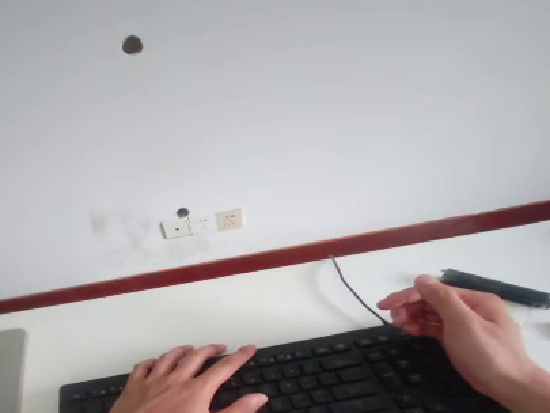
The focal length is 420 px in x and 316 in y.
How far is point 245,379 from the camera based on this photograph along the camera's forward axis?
1.148 feet

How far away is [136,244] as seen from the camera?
1.33 metres

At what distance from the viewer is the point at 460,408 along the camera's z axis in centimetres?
33.3

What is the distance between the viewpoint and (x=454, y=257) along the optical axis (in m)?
0.55

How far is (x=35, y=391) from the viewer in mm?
351

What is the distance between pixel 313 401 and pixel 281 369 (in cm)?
4.8

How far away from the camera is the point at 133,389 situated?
12.38 inches

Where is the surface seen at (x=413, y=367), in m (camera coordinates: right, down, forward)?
(0.130, 0.192, 0.373)

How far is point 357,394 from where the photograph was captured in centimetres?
34.0

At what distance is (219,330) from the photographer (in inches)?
17.61

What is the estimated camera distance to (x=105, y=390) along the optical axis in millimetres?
339

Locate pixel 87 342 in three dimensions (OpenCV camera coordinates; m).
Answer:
(-0.212, 0.197, 0.422)

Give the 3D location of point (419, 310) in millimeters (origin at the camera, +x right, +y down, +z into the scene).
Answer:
(131, 125, 388)
